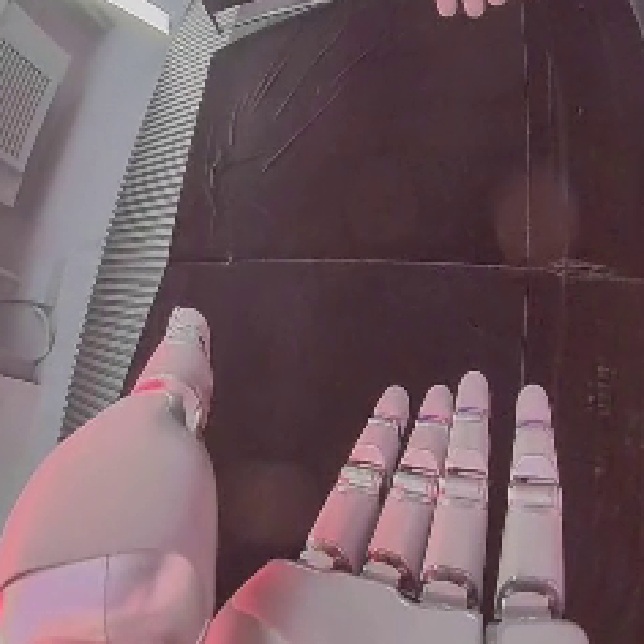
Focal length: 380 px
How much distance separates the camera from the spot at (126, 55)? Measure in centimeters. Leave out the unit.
172.2
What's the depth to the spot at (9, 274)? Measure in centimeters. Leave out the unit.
139.5
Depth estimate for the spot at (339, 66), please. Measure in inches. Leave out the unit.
40.2
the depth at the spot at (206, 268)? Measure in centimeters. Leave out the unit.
103.4
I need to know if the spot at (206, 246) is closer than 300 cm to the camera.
yes
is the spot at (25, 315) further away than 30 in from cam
yes
